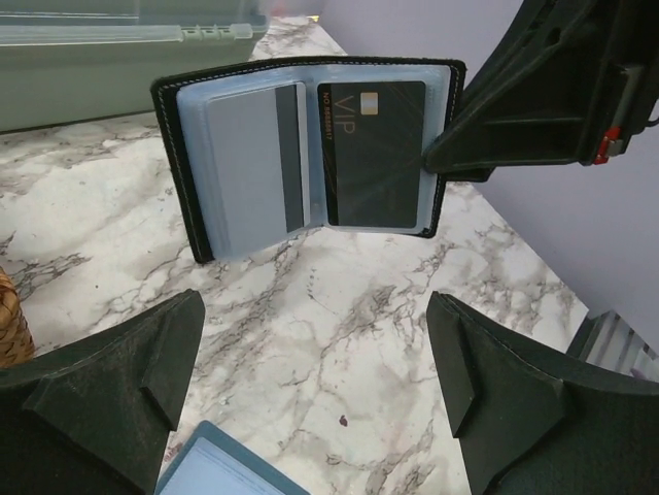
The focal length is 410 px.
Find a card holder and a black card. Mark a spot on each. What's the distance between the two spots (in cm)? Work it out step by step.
Card holder: pixel (309, 134), depth ≈ 21.4 cm
Black card: pixel (373, 155), depth ≈ 21.6 cm
Offset in the image plane ≈ 3.6 cm
Depth offset = 21.6 - 21.4 = 0.2 cm
Total distance = √(offset in the image plane² + depth offset²) = √(3.6² + 0.2²) = 3.6 cm
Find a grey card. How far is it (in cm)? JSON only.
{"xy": [247, 165], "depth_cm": 20.5}
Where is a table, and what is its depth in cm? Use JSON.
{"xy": [93, 197], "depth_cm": 36.7}
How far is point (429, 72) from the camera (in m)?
0.193
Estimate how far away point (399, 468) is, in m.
0.351
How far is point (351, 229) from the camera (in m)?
0.246
